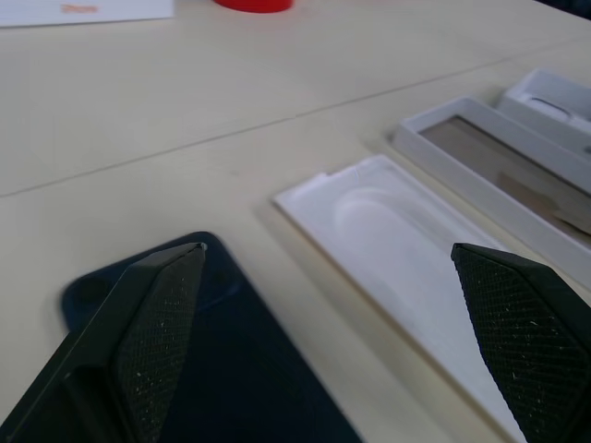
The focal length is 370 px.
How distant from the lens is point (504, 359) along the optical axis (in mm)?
77

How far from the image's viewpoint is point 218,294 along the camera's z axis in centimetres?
15.9

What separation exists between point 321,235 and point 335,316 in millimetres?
49

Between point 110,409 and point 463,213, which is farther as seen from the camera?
point 463,213

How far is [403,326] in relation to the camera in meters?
0.171

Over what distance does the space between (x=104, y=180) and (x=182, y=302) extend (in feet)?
0.507

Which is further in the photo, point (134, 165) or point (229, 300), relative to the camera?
point (134, 165)

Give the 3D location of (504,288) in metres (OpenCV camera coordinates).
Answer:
(0.045, 0.014, 0.078)

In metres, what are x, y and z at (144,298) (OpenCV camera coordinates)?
(-0.028, 0.014, 0.066)

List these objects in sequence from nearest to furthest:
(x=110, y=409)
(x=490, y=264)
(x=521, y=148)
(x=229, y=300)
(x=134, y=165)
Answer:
1. (x=110, y=409)
2. (x=490, y=264)
3. (x=229, y=300)
4. (x=134, y=165)
5. (x=521, y=148)

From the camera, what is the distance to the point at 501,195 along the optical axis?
0.755 feet

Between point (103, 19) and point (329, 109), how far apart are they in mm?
237

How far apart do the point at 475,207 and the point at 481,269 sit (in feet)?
0.579

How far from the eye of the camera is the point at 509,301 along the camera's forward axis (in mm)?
76

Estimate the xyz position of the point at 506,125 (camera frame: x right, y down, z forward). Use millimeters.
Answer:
(178, -82, 303)

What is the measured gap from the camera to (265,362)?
14.3 cm

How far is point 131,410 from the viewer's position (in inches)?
2.31

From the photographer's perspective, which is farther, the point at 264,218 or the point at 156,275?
the point at 264,218

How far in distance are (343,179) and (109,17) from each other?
0.950ft

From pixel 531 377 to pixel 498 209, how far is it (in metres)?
0.192

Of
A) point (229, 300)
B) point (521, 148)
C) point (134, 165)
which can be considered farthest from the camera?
point (521, 148)

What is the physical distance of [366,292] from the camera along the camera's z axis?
0.182 m

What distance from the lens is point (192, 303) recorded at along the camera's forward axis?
0.307ft
